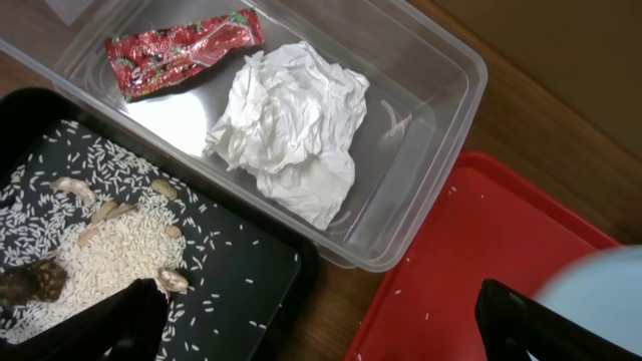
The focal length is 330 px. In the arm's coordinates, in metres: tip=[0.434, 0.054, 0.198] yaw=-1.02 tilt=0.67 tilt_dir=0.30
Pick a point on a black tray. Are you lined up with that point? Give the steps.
Black tray: pixel (277, 262)
Where the gripper would land, going straight down: (274, 260)
Offset right in the picture ≈ 0.003 m
Offset up in the picture ≈ -0.002 m
Picture right, in the arm's axes = (cos(yaw), sin(yaw)) = (cos(-1.02), sin(-1.02)) = (0.523, -0.852)
Picture up, in the arm's axes = (-sin(yaw), cos(yaw)) = (0.852, 0.523)
Move = offset right · picture right + offset up · picture up = 0.003 · (0.523, -0.852) + (-0.002) · (0.852, 0.523) = (0.000, -0.004) m
New position = tip + move = (0.434, 0.054) + (0.000, -0.004) = (0.434, 0.050) m
Distance to move = √(0.000² + (-0.004)²) = 0.004 m
Lined up (within 0.02 m)? 0.004 < 0.02, so yes
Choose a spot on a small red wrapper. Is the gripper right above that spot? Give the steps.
Small red wrapper: pixel (158, 56)
Where the gripper would land, going straight down: (274, 260)
Offset right in the picture ≈ -0.111 m
Offset up in the picture ≈ 0.176 m
Picture right, in the arm's axes = (cos(yaw), sin(yaw)) = (cos(-1.02), sin(-1.02)) = (0.523, -0.852)
Picture up, in the arm's axes = (-sin(yaw), cos(yaw)) = (0.852, 0.523)
Move = offset right · picture right + offset up · picture up = -0.111 · (0.523, -0.852) + 0.176 · (0.852, 0.523) = (0.092, 0.187) m
New position = tip + move = (0.434, 0.054) + (0.092, 0.187) = (0.526, 0.241) m
Distance to move = √(0.092² + 0.187²) = 0.208 m
Lined up (within 0.02 m)? 0.208 ≥ 0.02, so no
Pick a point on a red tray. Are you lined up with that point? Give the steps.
Red tray: pixel (500, 234)
Where the gripper would land, going straight down: (274, 260)
Offset right in the picture ≈ 0.234 m
Offset up in the picture ≈ 0.028 m
Picture right, in the arm's axes = (cos(yaw), sin(yaw)) = (cos(-1.02), sin(-1.02)) = (0.523, -0.852)
Picture up, in the arm's axes = (-sin(yaw), cos(yaw)) = (0.852, 0.523)
Move = offset right · picture right + offset up · picture up = 0.234 · (0.523, -0.852) + 0.028 · (0.852, 0.523) = (0.146, -0.185) m
New position = tip + move = (0.434, 0.054) + (0.146, -0.185) = (0.580, -0.131) m
Distance to move = √(0.146² + (-0.185)²) = 0.236 m
Lined up (within 0.02 m)? 0.236 ≥ 0.02, so no
